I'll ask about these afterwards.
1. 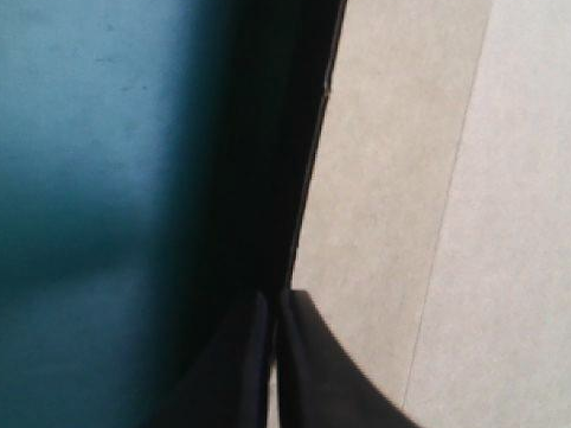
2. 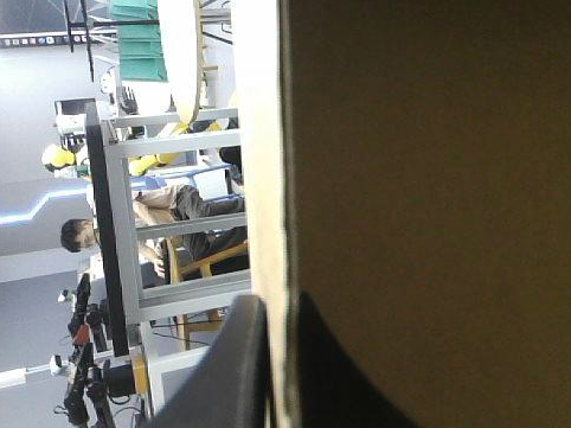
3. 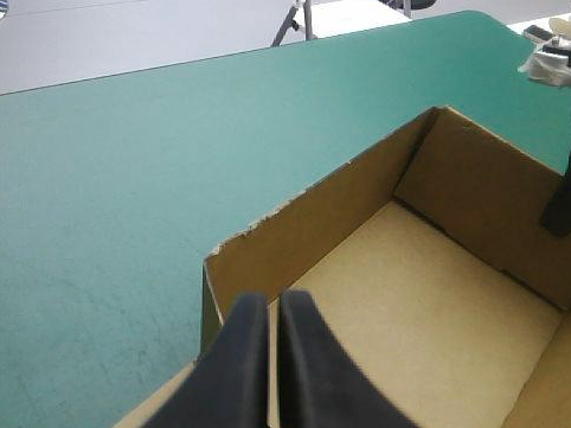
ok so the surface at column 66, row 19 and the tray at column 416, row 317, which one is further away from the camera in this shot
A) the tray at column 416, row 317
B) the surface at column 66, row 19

B

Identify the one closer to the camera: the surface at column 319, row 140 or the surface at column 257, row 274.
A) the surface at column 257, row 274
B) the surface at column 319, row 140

A

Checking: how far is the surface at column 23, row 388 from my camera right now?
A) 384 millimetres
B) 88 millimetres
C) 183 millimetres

A

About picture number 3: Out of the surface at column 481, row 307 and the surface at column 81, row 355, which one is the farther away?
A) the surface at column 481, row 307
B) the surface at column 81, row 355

A

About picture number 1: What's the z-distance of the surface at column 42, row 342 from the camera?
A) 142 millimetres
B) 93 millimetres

A

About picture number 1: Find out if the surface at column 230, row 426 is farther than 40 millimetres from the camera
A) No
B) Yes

B

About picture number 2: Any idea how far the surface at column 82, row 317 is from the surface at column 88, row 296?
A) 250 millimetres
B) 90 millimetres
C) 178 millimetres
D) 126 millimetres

A

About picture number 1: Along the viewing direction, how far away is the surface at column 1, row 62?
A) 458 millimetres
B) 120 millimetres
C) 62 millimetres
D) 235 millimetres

B

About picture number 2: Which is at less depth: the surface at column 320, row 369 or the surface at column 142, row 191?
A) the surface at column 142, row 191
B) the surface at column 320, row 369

B

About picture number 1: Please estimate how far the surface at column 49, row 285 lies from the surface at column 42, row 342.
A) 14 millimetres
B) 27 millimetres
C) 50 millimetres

A

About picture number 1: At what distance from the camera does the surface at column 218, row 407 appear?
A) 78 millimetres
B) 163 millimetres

A

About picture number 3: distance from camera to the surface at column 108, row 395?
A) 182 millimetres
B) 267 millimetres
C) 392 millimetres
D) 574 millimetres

C

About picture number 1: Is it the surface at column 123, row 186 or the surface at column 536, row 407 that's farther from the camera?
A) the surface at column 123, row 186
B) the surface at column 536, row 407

B

